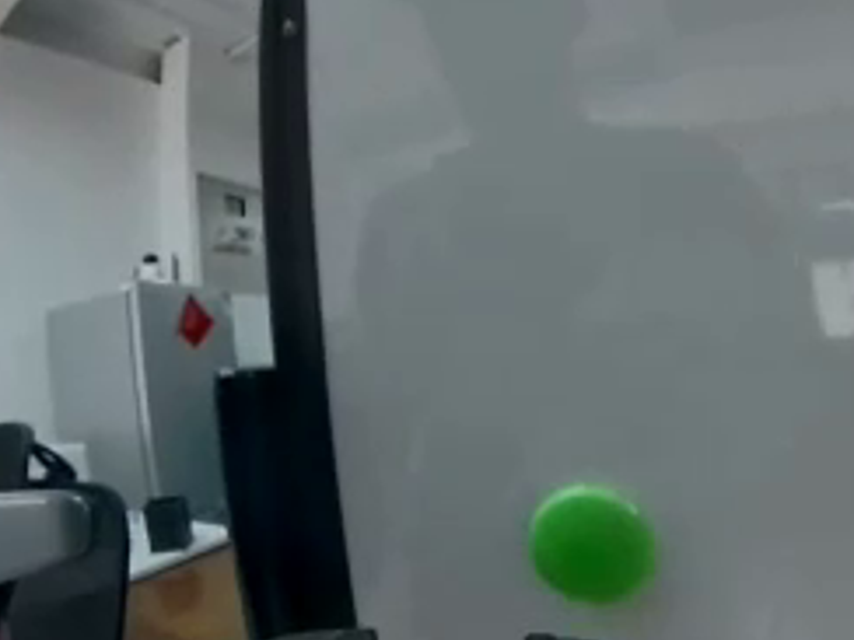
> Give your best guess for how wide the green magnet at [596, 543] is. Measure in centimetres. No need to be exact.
3
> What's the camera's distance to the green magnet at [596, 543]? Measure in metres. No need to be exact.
0.12
